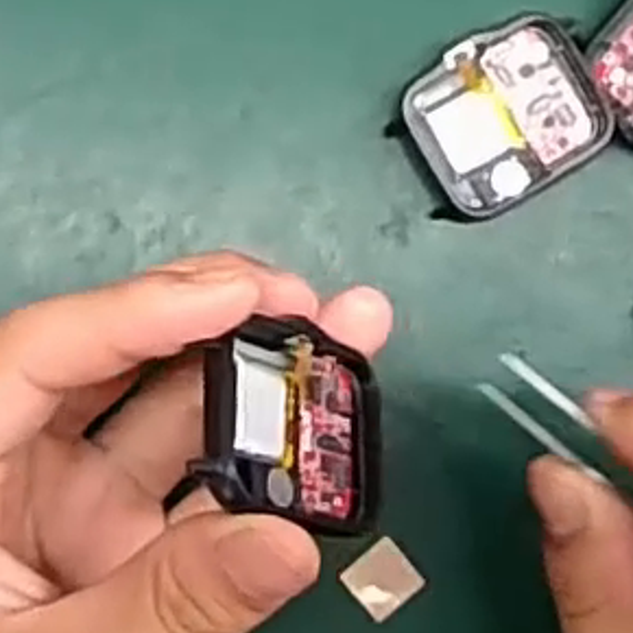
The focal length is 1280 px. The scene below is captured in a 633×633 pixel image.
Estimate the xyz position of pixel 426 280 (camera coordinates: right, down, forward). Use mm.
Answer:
(27, -9, 310)

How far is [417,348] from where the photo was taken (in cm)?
31.0

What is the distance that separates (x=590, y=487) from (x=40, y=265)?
0.135 m

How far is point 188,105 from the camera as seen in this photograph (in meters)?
0.302

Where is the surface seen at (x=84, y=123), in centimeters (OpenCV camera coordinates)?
(-5.5, -4.5, 30.1)

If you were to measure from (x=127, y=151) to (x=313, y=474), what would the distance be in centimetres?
10.2

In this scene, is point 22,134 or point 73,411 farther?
point 22,134

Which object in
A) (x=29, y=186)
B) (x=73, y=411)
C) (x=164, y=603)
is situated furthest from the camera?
(x=29, y=186)

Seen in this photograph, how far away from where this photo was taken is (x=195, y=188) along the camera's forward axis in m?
0.303

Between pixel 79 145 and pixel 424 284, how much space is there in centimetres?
8.8

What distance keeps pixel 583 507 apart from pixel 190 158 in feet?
0.399

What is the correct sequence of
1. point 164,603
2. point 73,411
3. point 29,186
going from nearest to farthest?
point 164,603 → point 73,411 → point 29,186

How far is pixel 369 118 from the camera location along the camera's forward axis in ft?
1.011

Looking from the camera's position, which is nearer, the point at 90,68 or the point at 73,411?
the point at 73,411

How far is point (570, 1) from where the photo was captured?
0.313 meters

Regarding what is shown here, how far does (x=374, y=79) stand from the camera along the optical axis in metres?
0.309

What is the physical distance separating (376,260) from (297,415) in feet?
0.251

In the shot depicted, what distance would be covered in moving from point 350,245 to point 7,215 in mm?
81

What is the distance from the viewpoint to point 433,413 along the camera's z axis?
1.016 feet

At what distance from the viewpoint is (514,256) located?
0.313m

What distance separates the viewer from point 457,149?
30.4 centimetres

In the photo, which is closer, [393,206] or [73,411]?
[73,411]

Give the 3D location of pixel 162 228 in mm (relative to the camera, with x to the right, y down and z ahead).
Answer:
(-36, -21, 302)
